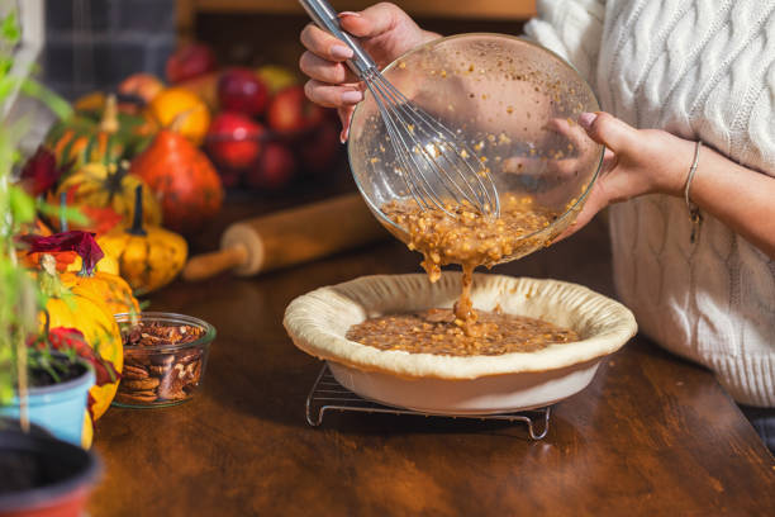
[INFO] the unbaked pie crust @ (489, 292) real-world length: 27.6 cm.
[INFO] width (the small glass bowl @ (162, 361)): 8.3 cm.
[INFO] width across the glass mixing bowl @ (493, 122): 19.8 cm.
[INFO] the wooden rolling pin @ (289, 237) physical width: 5.6 cm.
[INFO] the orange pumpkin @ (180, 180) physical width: 10.5 cm.
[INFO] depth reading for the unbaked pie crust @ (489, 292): 109.6 cm.
